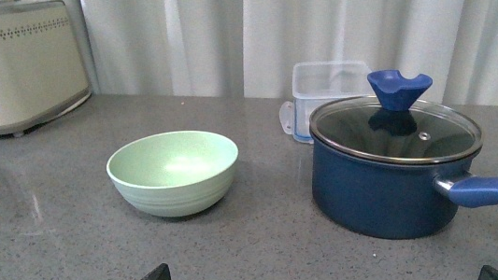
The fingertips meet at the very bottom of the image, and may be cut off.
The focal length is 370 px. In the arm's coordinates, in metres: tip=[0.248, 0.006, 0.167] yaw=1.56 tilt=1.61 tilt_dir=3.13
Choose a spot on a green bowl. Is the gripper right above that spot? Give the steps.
Green bowl: at (177, 173)
Going straight down, the gripper lands: below the image
Offset right in the image ≈ -0.145 m
Offset up in the image ≈ 0.329 m
Image right, in the arm's axes = (cos(yaw), sin(yaw)) = (cos(1.56), sin(1.56)) = (0.011, 1.000)
Image up, in the arm's axes = (-sin(yaw), cos(yaw)) = (-1.000, 0.011)
Move = offset right × image right + offset up × image up = -0.145 × (0.011, 1.000) + 0.329 × (-1.000, 0.011) = (-0.331, -0.141) m
New position = tip + move = (0.248, 0.006) + (-0.331, -0.141) = (-0.083, -0.135) m
Distance to move = √((-0.331)² + (-0.141)²) = 0.360 m
Lined up (within 0.02 m)? 0.360 ≥ 0.02, so no
